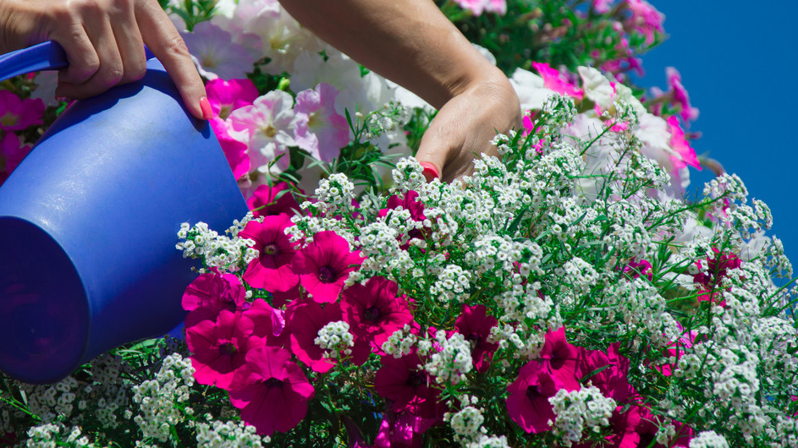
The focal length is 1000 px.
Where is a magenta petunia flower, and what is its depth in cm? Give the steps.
Position in the image: (271, 390)
Opposite edges: (261, 347), (279, 431)
Size in pixels = sqrt((279 - 261)**2 + (431 - 347)**2) = 86 px
Actual size ~ 5.2 cm
Depth = focal length * actual size / size in pixels = 1000 * 5.2 / 86 = 60.5 cm
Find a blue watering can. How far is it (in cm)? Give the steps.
Position in the image: (90, 221)
Opposite edges: (13, 377), (163, 69)
Size in pixels = sqrt((163 - 13)**2 + (377 - 69)**2) = 343 px
Actual size ~ 22.5 cm
Depth = focal length * actual size / size in pixels = 1000 * 22.5 / 343 = 65.6 cm
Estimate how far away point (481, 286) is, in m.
0.617
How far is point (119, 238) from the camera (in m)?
0.648
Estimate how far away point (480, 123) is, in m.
0.819
